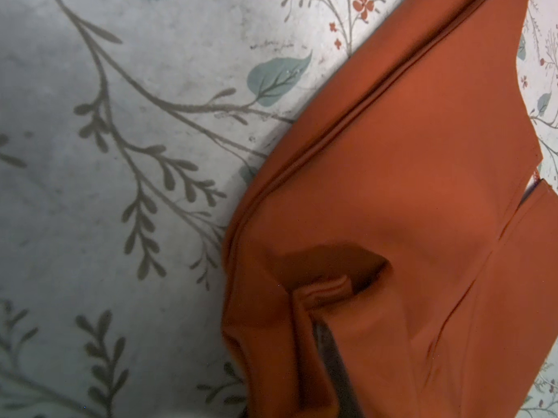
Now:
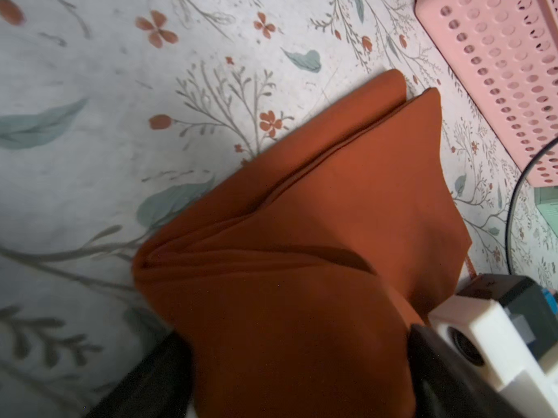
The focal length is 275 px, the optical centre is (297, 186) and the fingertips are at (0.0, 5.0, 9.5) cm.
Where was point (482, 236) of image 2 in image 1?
[557, 163]
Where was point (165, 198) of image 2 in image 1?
[270, 69]
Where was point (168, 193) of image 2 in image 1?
[272, 64]
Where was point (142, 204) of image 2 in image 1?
[251, 71]
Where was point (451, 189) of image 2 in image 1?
[530, 105]
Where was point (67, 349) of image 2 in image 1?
[201, 190]
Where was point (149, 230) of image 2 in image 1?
[258, 98]
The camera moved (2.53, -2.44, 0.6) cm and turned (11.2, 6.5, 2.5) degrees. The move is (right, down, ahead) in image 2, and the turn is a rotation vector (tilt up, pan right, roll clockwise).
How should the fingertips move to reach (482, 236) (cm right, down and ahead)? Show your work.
Match in image 1: (557, 163)
Lens distortion: small, but non-square pixels can throw off triangulation
Estimated depth ~ 27.0 cm
Right of the camera ~ 18.3 cm
Down from the camera ~ 4.7 cm
Offset = (right, down, depth) - fingertips = (18.3, 4.7, 27.0) - (0.0, 5.0, 9.5) = (18.3, -0.3, 17.5) cm
Would the fingertips close on that exact spot? no
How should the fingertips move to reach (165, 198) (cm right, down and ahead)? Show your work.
Match in image 1: (270, 69)
Lens distortion: small
Corrected for the turn = (270, 69) rotated by (-11.2, -6.5, -2.5) degrees = (237, 129)
Disparity in x = 237 - 165 = 72 px
Pixels from centre = 237 - 297 = -60 px
Depth = (focal length * move right - pixels from centre * move ahead) / disparity = (275 * 2.53 - (-60) * 0.6) / 72 = (695.75 - (-36)) / 72 = 731.75 / 72 = 10.2 cm
Right of the camera = (x - centre x) * depth / focal length = (165 - 297) * 10.2 / 275 = -4.9 cm
Down from the camera = (y - centre y) * depth / focal length = (198 - 186) * 10.2 / 275 = 0.4 cm
Offset = (right, down, depth) - fingertips = (-4.9, 0.4, 10.2) - (0.0, 5.0, 9.5) = (-4.9, -4.6, 0.7) cm
Would the fingertips close on that exact spot? no
